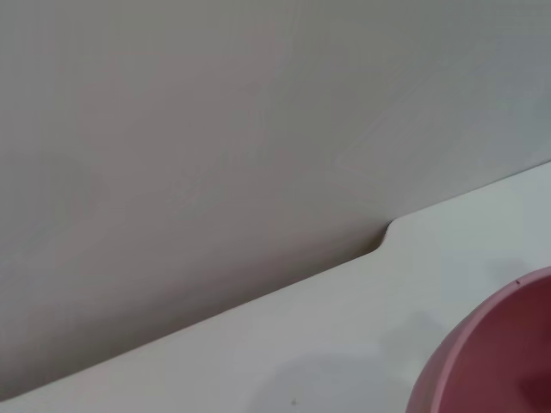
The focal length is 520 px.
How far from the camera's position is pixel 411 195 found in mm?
484

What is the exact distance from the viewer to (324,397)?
0.342 m

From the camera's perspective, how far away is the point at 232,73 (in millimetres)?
268

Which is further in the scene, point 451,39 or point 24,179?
point 451,39

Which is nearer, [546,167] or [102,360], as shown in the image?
[102,360]

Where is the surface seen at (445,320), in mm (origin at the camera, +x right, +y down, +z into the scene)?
(137, 88, 413)

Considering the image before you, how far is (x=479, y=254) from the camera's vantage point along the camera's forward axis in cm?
48.5

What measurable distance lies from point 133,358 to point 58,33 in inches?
8.40

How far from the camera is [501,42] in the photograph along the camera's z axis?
1.305 ft

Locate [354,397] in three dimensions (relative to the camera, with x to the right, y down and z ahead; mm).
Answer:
(55, 124, 346)

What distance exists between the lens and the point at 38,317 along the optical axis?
0.308m

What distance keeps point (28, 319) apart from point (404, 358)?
0.250 m

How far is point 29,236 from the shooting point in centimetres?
26.5

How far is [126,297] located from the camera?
1.120ft

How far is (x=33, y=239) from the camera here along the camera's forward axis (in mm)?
267

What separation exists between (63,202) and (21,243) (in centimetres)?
3.0

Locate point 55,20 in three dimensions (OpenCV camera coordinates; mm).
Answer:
(-82, -72, 202)

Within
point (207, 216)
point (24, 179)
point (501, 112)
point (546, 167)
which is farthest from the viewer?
point (546, 167)

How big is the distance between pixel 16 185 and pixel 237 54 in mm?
121

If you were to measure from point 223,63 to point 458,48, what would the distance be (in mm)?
194

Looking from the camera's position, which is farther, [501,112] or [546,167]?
[546,167]

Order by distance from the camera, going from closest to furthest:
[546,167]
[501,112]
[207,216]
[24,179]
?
[24,179]
[207,216]
[501,112]
[546,167]

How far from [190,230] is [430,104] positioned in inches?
8.08
